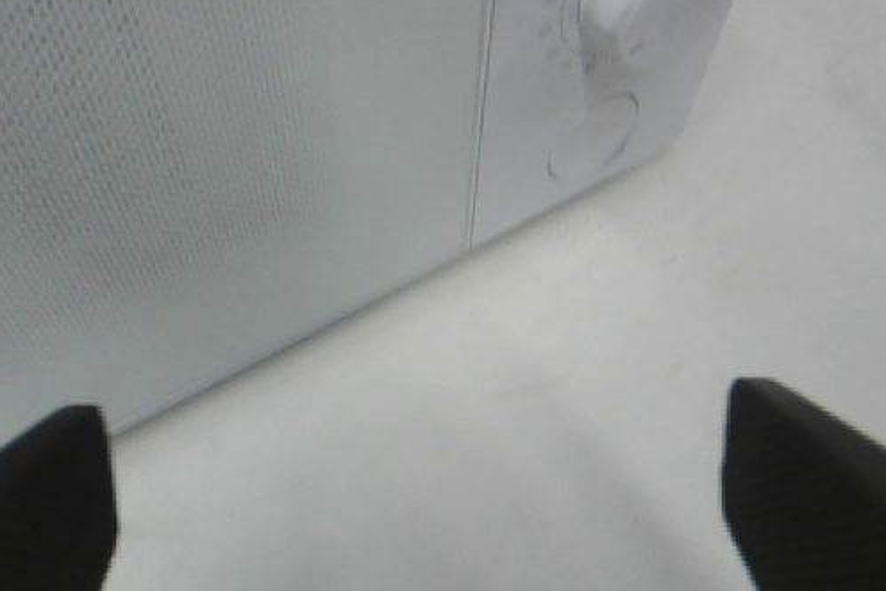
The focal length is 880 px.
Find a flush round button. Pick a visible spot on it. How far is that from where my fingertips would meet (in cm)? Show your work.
Where the fingertips would meet: at (423, 471), depth ≈ 12.1 cm
Flush round button: at (592, 149), depth ≈ 29.7 cm
Forward = object depth - fingertip depth = 29.7 - 12.1 = 17.6 cm
Right of the fingertips ≈ 5.7 cm
Down from the fingertips ≈ -6.2 cm
Total distance = √(forward² + right² + down²) = √(17.6² + 5.7² + (-6.2)²) = 19.5 cm
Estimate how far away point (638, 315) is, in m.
0.312
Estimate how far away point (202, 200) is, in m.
0.207
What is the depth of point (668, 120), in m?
0.314
